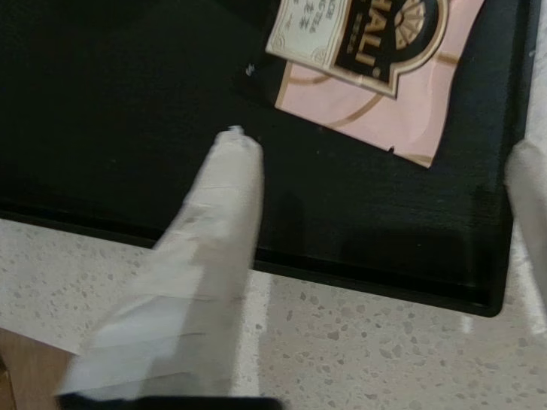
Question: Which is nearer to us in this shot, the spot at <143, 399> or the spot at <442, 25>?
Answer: The spot at <143, 399>

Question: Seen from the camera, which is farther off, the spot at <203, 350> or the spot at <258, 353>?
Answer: The spot at <258, 353>

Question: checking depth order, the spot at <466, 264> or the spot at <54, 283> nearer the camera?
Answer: The spot at <466, 264>

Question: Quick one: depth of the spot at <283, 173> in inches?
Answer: 7.9 inches

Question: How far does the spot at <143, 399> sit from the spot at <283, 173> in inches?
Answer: 5.6 inches

